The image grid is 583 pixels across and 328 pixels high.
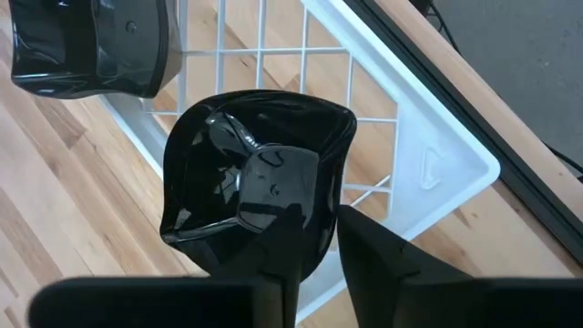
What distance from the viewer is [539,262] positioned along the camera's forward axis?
264mm

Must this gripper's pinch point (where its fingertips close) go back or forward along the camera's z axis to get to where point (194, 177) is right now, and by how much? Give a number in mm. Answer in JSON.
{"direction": "forward", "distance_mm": 28}

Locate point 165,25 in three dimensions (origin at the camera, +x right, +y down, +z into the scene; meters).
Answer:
(-0.059, -0.066, 0.138)

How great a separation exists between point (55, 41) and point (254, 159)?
133 millimetres

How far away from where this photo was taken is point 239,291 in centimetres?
3.5

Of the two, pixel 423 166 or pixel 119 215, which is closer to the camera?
pixel 423 166

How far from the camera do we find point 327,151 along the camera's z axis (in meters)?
0.122

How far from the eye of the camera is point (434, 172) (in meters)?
0.148

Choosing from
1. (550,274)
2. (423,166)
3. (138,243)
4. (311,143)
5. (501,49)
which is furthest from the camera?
(501,49)

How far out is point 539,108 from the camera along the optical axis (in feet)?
3.232

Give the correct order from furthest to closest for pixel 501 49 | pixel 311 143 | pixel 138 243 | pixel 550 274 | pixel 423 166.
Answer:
pixel 501 49 > pixel 138 243 > pixel 550 274 > pixel 423 166 > pixel 311 143

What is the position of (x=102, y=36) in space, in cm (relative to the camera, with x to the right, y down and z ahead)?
(-10.2, -7.0, 15.9)

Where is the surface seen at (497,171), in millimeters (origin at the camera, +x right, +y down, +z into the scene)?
(94, 3, 134)

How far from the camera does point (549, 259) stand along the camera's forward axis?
26.3 cm

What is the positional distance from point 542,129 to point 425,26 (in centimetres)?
101.4

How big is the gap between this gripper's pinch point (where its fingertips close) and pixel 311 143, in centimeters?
3.1

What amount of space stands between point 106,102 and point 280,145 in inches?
4.92

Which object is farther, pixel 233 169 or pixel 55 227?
pixel 55 227

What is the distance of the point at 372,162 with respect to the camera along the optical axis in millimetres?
300

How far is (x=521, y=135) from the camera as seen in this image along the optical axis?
26.0 centimetres

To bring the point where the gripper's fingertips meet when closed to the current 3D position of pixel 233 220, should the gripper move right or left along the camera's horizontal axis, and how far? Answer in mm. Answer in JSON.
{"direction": "left", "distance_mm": 36}

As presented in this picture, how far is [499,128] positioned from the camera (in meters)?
0.260

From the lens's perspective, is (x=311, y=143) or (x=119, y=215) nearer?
(x=311, y=143)

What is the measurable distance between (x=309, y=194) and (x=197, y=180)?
2.10 inches

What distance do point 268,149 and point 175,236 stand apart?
0.061 meters

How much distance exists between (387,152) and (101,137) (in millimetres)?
352

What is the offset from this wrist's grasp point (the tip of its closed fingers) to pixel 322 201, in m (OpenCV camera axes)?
(0.002, -0.004, 0.011)
